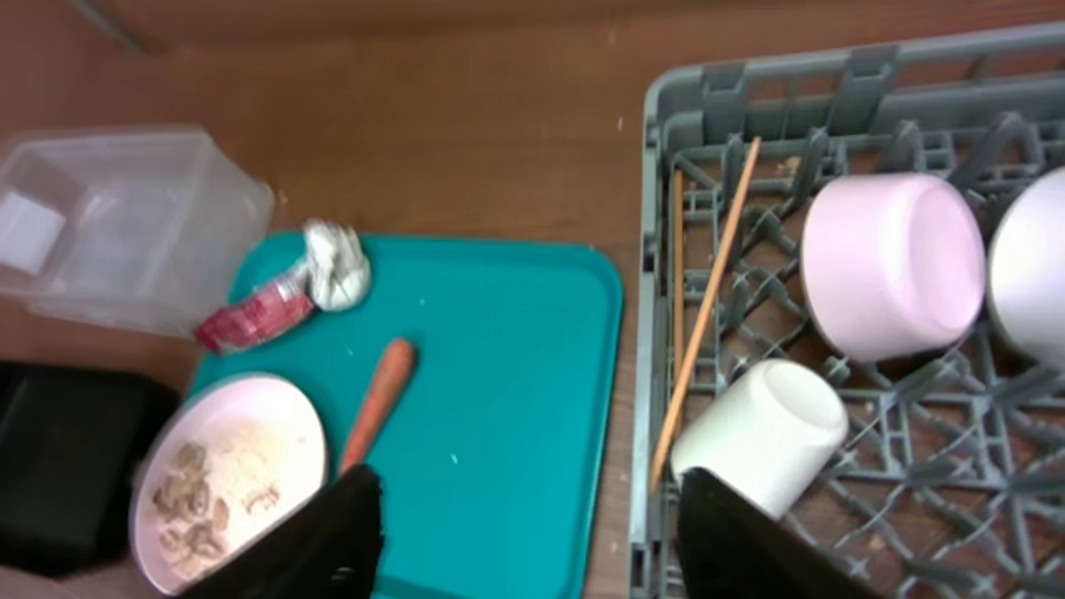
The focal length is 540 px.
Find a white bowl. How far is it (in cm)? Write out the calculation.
Pixel: (1032, 268)
Opposite edges: (1026, 190), (1026, 355)
Apparent span = 355 − 190 = 165 px
Actual span ≈ 9.4 cm
Distance from the camera = focal length × actual span ÷ apparent span = 540 × 9.4 ÷ 165 = 30.8 cm
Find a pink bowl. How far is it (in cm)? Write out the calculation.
Pixel: (891, 268)
Opposite edges: (801, 273), (983, 261)
Apparent span = √((983 − 801)² + (273 − 261)²) = 182 px
Actual span ≈ 10.7 cm
Distance from the camera = focal length × actual span ÷ apparent span = 540 × 10.7 ÷ 182 = 31.7 cm
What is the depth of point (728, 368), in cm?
40.4
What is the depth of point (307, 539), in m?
0.067
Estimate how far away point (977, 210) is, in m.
0.383
